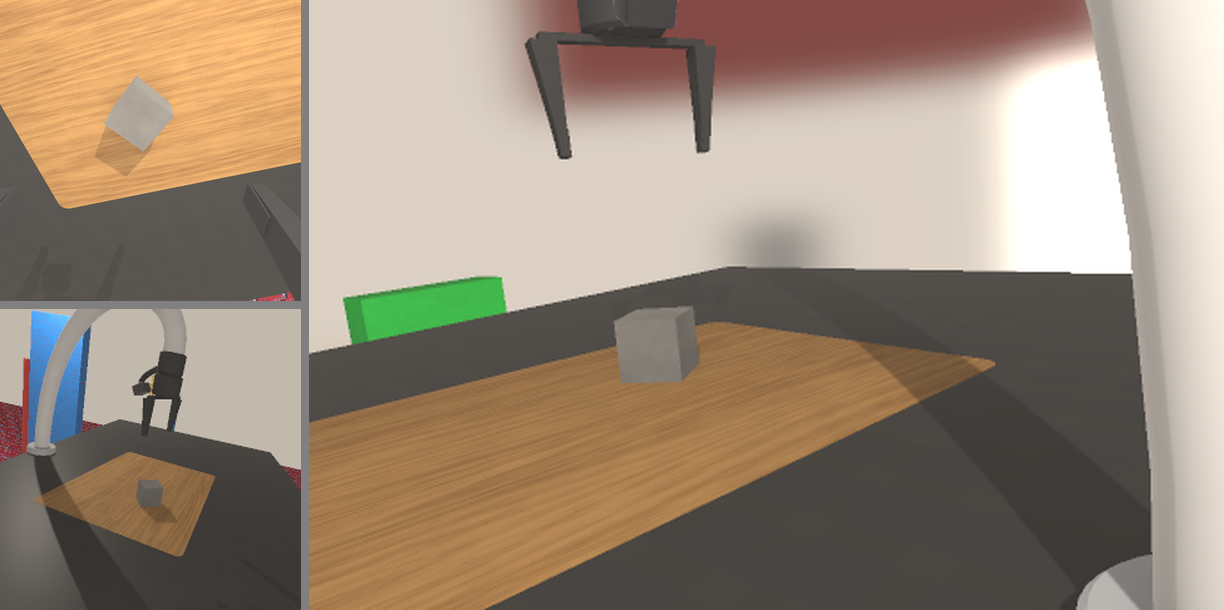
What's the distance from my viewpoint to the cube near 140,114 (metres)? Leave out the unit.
0.218

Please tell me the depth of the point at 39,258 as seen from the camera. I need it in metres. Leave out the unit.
0.403

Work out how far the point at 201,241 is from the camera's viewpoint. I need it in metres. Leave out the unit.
0.383

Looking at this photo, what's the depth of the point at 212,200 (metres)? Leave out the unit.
0.339

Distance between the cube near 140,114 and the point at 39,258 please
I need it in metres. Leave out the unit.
0.362

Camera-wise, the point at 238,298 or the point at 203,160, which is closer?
point at 203,160

